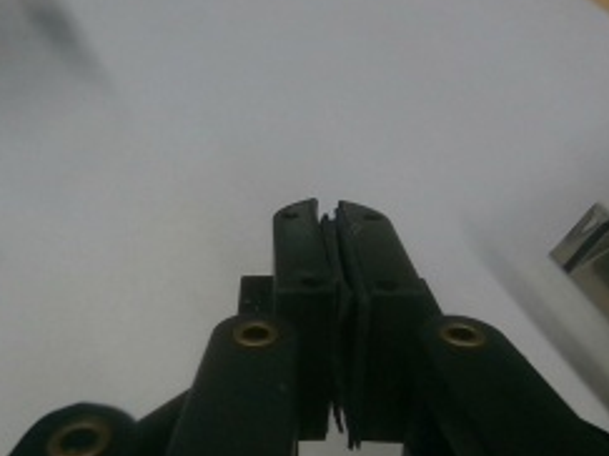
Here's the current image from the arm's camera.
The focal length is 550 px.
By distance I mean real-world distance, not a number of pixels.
| Distance (the point at (342, 452), the point at (101, 316)) | 111 millimetres |
| deeper object, the point at (93, 274) vs the point at (389, 306) | the point at (93, 274) |
| the point at (342, 23) → the point at (146, 161) length | 162 millimetres |
| camera depth of the point at (342, 452) | 205 millimetres |
| viewer distance to the point at (342, 23) | 348 millimetres |
| the point at (101, 316) vs the point at (146, 161) nearer | the point at (101, 316) |
| 3D distance between the point at (394, 11) and the point at (389, 306) | 323 millimetres |
